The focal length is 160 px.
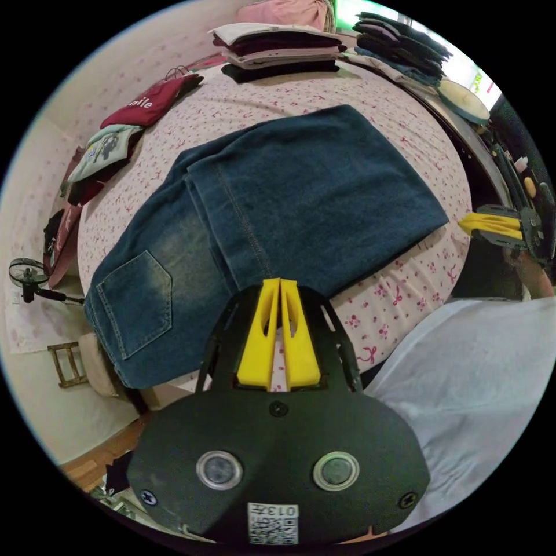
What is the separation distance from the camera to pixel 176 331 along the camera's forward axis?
0.749 ft

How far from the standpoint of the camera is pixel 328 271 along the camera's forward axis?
0.192m

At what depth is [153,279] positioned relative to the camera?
0.785ft

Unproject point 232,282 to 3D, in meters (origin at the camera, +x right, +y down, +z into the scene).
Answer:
(-0.068, 0.000, 0.229)

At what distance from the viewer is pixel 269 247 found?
0.211 meters

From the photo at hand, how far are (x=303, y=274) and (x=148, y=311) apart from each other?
27.3cm

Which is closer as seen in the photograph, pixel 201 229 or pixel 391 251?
pixel 391 251

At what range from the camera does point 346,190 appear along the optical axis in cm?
19.7

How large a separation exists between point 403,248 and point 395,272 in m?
0.040

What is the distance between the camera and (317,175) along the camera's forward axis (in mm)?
203

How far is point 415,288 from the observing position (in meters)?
0.213

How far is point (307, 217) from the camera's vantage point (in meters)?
0.203

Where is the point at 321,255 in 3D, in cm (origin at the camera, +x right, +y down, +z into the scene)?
(5.1, -3.4, 19.5)

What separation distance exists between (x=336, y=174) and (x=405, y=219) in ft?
0.410

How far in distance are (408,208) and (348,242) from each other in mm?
134

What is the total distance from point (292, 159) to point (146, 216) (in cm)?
28.8

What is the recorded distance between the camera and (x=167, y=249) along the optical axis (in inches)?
9.57

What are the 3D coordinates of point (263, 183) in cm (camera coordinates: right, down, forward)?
(-2.3, -14.5, 21.2)

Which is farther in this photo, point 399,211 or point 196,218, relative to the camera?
point 196,218

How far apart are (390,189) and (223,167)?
0.894 ft
